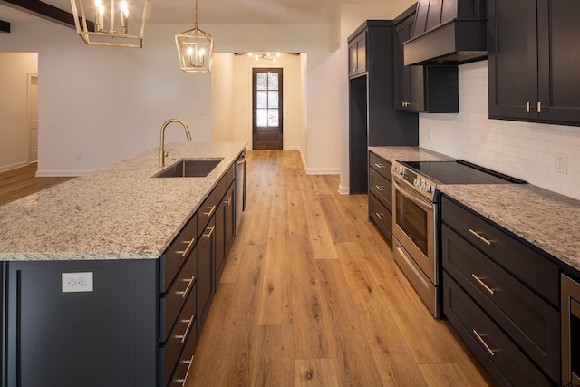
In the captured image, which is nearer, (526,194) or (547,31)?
(547,31)

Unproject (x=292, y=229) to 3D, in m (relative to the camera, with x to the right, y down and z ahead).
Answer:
(0.03, 0.40, 4.81)

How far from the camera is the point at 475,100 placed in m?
3.43

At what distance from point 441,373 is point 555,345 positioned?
0.79 metres

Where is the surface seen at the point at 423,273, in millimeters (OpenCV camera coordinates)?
(886, 529, 2873)

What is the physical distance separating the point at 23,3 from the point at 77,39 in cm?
231

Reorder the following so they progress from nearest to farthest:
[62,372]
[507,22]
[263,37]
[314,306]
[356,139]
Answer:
[62,372] → [507,22] → [314,306] → [356,139] → [263,37]

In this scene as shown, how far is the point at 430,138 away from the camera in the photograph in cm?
452

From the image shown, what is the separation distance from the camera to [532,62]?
204 cm

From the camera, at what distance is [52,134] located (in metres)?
8.38

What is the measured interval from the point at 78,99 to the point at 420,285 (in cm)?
768

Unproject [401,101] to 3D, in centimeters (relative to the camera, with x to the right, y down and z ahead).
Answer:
(120, -99, 468)

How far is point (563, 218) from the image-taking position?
1.83 m

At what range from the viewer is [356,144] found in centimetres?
636

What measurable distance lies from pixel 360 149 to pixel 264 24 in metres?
3.40

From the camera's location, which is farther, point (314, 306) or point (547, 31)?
point (314, 306)

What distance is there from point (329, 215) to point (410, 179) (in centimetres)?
247

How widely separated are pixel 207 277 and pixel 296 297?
0.76m

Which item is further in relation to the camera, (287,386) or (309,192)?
(309,192)

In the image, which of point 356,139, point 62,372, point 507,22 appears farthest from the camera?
point 356,139

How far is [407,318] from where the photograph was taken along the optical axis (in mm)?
2725

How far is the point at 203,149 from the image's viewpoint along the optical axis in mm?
4617

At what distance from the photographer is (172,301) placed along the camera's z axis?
1.66 m
